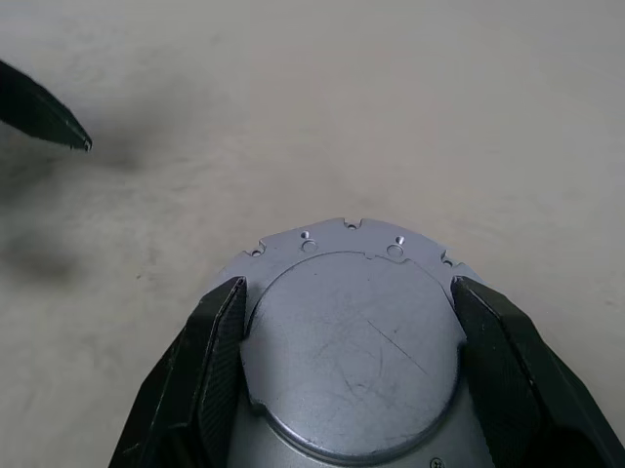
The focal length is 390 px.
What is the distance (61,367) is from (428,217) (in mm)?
140

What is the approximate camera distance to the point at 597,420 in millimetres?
61

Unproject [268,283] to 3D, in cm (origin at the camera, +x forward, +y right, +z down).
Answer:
(10.6, -1.1, 1.4)

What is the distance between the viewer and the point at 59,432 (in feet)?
0.37

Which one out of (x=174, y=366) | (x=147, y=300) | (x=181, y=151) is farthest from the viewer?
(x=181, y=151)

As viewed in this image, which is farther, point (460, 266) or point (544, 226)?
point (544, 226)

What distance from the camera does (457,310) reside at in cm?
9.9

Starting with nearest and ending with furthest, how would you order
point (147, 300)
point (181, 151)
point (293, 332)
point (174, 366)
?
point (174, 366) < point (293, 332) < point (147, 300) < point (181, 151)

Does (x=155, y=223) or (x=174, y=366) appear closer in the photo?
(x=174, y=366)

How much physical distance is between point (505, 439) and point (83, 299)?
137 mm

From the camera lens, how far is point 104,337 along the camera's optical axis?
13.0cm

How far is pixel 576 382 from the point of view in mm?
66

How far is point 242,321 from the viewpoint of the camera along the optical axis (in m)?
0.10

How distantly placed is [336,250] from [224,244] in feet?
0.19

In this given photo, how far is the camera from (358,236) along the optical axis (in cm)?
11.4

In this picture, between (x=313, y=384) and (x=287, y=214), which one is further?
(x=287, y=214)

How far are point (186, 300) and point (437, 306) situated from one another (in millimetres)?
85

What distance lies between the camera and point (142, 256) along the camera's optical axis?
15.0 cm

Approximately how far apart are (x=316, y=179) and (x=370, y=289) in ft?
0.27

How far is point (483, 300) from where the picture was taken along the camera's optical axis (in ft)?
0.28

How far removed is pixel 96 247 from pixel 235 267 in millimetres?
77

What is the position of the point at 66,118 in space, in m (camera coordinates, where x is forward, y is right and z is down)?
(0.162, -0.101, -0.049)

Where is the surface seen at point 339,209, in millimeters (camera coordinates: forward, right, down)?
(160, 13, -10)
